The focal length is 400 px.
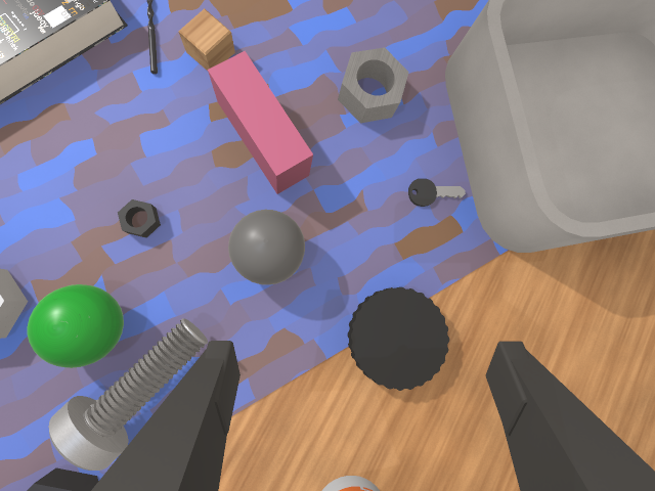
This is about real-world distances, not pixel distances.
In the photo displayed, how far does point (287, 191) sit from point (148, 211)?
8.3cm

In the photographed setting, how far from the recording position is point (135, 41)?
26.2cm

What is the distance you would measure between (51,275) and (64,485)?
11.2cm

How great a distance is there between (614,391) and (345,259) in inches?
7.66

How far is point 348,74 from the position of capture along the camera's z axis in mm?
253

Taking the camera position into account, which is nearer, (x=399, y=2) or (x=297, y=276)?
(x=297, y=276)

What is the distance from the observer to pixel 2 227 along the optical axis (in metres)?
0.24

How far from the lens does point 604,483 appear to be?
78 mm

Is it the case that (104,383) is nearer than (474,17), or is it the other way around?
(104,383)

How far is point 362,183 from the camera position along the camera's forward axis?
0.26m

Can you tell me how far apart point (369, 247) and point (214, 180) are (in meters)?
0.11

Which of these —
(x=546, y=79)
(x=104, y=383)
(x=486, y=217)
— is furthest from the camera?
(x=546, y=79)

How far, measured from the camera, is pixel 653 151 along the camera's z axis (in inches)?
11.35

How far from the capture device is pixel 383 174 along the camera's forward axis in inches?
10.50

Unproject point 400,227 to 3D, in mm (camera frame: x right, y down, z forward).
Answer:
(47, -12, 262)

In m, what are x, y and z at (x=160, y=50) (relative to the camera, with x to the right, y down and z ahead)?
(-0.109, -0.127, 0.263)

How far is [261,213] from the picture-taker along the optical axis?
0.22 metres

